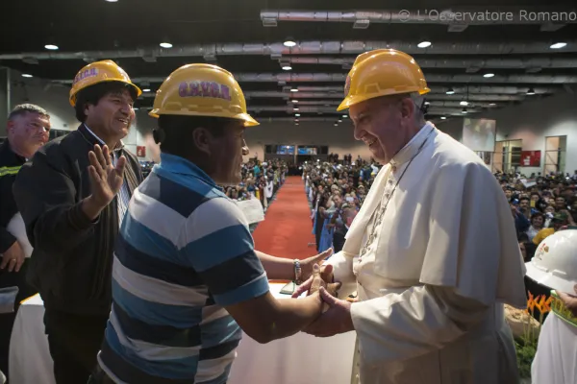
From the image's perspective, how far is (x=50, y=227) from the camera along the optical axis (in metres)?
1.73

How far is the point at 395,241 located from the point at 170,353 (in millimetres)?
838

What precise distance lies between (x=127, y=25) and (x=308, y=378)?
1034 cm

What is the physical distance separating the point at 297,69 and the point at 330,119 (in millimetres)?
20834

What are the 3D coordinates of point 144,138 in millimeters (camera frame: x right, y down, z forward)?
(-11922, -4426, 32281)

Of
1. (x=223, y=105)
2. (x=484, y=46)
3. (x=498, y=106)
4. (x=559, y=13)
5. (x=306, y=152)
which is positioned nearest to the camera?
(x=223, y=105)

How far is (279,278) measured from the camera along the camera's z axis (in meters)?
2.22

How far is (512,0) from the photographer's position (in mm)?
7793

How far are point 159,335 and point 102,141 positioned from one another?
1302 millimetres

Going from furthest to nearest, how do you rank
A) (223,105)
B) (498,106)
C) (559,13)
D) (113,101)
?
(498,106) → (559,13) → (113,101) → (223,105)

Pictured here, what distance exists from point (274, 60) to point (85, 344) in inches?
574

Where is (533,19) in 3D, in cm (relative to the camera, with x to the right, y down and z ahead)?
(508, -358, 808)

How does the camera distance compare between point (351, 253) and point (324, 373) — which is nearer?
point (351, 253)

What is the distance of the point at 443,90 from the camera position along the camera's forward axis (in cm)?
1959

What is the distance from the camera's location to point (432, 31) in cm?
1057

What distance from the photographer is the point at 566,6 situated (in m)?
7.89

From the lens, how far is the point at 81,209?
1.70 meters

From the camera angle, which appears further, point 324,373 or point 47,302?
point 324,373

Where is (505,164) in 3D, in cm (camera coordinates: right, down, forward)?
(1454, -184, 2611)

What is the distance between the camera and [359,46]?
36.8 ft

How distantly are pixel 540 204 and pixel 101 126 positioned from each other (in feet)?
36.3

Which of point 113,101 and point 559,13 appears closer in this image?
point 113,101

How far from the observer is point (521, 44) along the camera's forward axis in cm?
1075
